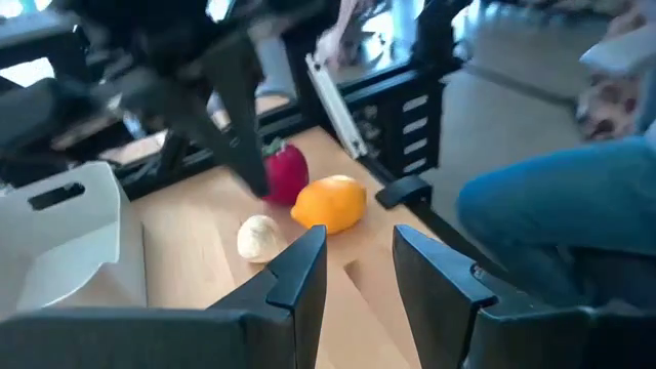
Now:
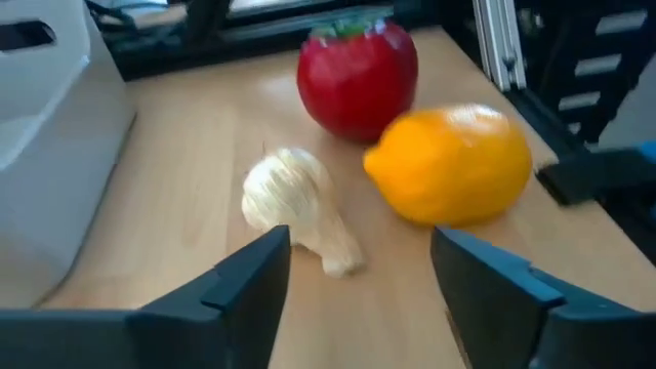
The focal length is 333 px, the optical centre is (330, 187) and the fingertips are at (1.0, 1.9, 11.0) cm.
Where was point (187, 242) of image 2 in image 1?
[208, 280]
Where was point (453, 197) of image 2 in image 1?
[334, 218]
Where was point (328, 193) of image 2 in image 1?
[278, 232]
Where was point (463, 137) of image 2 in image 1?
[329, 192]
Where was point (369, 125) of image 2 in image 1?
[290, 196]
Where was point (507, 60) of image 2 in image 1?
[354, 142]
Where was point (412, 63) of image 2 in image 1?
[303, 161]
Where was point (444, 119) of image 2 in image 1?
[320, 186]
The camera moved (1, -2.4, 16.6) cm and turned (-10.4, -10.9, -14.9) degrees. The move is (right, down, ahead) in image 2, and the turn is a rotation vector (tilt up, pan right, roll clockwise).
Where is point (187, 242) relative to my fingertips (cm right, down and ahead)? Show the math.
Match in image 1: (208, 280)
Lens distortion: small
Without the rotation = (208, 280) rotated by (10.4, 10.9, 14.9) degrees = (267, 191)
Disparity in x = 267 - 187 = 80 px
Pixels from centre = 267 - 330 = -63 px
Depth = (focal length * move right - pixels from centre * move ahead) / disparity = (333 * 1 - (-63) * 16.6) / 80 = (333 - (-1045.8)) / 80 = 1378.8 / 80 = 17.2 cm
Right of the camera = (x - centre x) * depth / focal length = (187 - 330) * 17.2 / 333 = -7.4 cm
Down from the camera = (y - centre y) * depth / focal length = (242 - 187) * 17.2 / 333 = 2.8 cm
Offset = (right, down, depth) - fingertips = (-7.4, 2.8, 17.2) - (1.0, 1.9, 11.0) = (-8.4, 0.9, 6.2) cm
Is that point where the fingertips would close? no
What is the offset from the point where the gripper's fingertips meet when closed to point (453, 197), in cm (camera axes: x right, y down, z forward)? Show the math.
Match in image 1: (334, 218)
Lens distortion: small
Without the rotation = (334, 218) rotated by (10.4, 10.9, 14.9) degrees = (397, 166)
Disparity in x = 397 - 453 = -56 px
Pixels from centre = 397 - 330 = 67 px
Depth = (focal length * move right - pixels from centre * move ahead) / disparity = (333 * 1 - 67 * 16.6) / (-56) = (333 - 1112.2) / (-56) = -779.2 / (-56) = 13.9 cm
Right of the camera = (x - centre x) * depth / focal length = (453 - 330) * 13.9 / 333 = 5.1 cm
Down from the camera = (y - centre y) * depth / focal length = (197 - 187) * 13.9 / 333 = 0.4 cm
Offset = (right, down, depth) - fingertips = (5.1, 0.4, 13.9) - (1.0, 1.9, 11.0) = (4.1, -1.5, 2.9) cm
Is that point where the fingertips would close? no
